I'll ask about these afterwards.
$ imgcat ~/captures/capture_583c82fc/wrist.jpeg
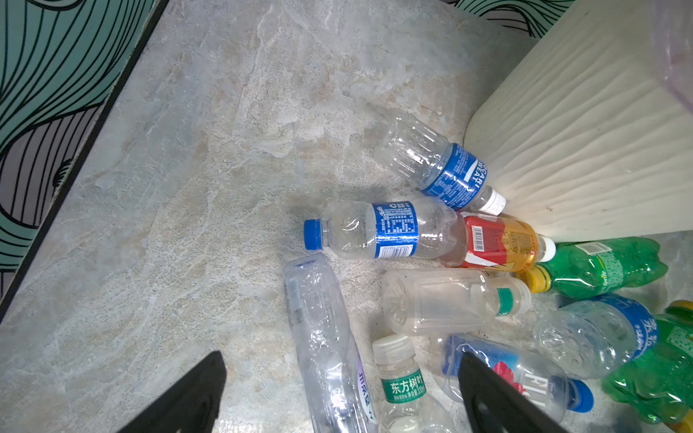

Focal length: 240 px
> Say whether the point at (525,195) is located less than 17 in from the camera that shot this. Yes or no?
yes
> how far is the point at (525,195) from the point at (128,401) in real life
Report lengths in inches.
~17.1 in
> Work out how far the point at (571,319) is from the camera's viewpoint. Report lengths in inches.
~10.6 in
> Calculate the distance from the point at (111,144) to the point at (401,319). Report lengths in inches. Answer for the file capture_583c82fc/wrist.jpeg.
~13.8 in
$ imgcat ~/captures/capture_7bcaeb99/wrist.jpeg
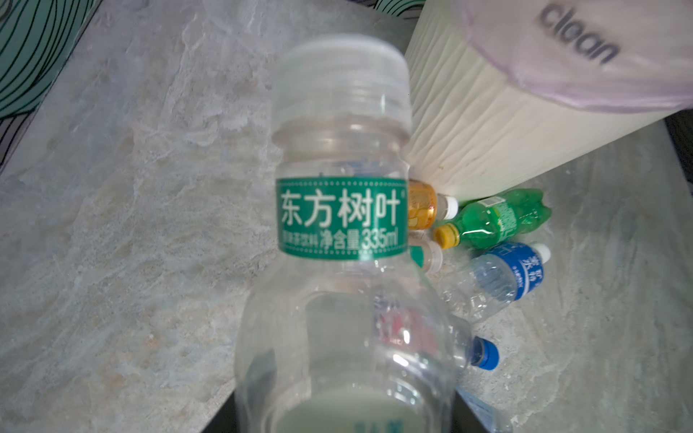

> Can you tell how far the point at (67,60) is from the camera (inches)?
~12.5 in
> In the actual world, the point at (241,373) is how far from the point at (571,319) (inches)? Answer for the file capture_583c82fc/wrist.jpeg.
~14.0 in
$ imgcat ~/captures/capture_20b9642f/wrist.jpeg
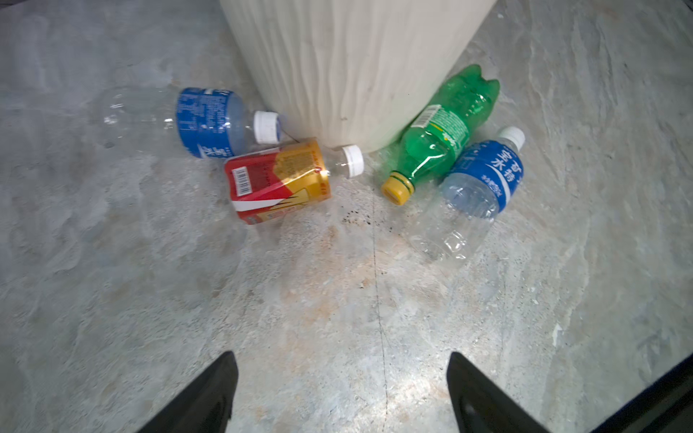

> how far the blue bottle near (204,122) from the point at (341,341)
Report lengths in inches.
~9.4 in
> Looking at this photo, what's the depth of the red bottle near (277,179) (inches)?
~8.6 in
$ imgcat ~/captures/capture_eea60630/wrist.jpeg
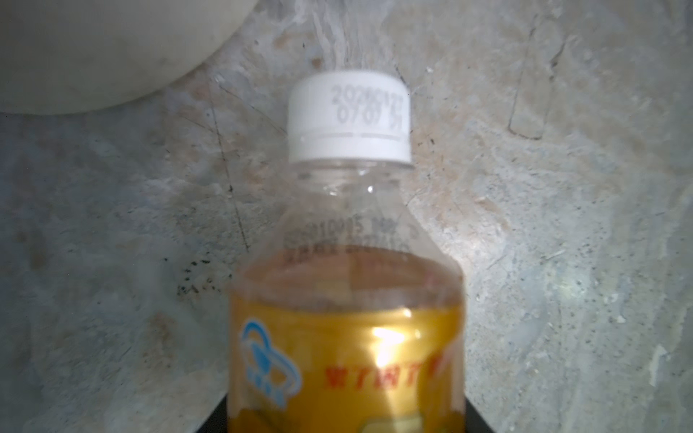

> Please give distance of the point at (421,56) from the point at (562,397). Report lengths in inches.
~7.3 in
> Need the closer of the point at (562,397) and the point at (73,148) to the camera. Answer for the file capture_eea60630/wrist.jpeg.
the point at (73,148)
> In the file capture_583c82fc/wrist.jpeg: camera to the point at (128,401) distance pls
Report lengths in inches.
~8.5 in
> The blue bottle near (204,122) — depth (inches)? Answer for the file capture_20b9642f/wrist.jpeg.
~8.8 in
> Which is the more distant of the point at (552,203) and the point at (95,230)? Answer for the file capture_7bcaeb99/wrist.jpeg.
the point at (552,203)
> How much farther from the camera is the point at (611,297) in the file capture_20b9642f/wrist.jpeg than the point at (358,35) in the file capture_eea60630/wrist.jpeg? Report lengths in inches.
6.4 in
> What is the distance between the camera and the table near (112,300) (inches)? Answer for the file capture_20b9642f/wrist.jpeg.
~9.5 in
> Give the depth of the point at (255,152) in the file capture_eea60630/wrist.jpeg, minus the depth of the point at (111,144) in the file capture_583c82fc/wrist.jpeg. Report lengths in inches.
-6.0 in
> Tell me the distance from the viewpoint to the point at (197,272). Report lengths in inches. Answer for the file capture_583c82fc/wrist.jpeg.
~9.8 in
